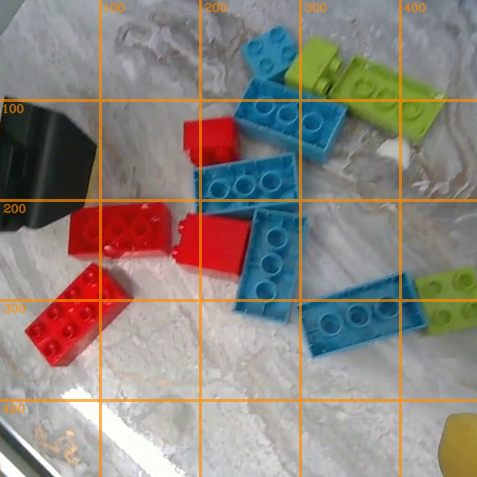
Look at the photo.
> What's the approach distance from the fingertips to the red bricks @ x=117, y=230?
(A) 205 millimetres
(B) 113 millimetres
(A) 205 millimetres
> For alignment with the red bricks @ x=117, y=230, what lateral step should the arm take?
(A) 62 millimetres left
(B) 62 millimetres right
(A) 62 millimetres left
